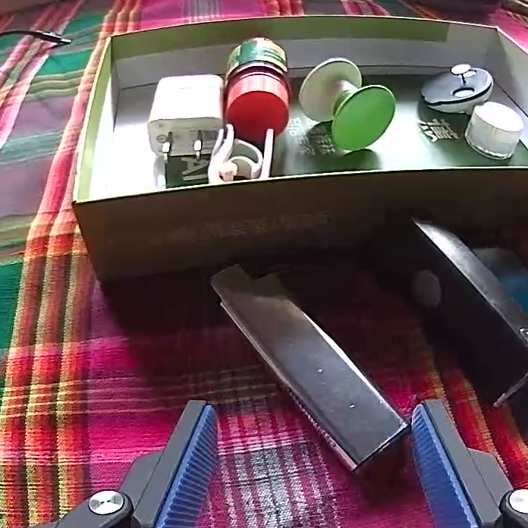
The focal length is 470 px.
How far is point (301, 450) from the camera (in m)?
0.12
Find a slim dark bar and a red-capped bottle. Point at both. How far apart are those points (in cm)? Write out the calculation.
Slim dark bar: at (312, 368), depth ≈ 13.2 cm
Red-capped bottle: at (257, 95), depth ≈ 18.4 cm
Difference in the image plane ≈ 10.7 cm
Depth difference = 18.4 − 13.2 = 5.2 cm
Total distance = √(difference in the image plane² + depth difference²) = √(10.7² + 5.2²) = 11.9 cm
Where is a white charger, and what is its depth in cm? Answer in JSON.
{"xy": [183, 117], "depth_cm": 18.1}
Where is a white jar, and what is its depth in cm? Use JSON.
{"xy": [495, 130], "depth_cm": 20.8}
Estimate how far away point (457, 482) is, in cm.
8.2
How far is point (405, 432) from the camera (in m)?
0.12
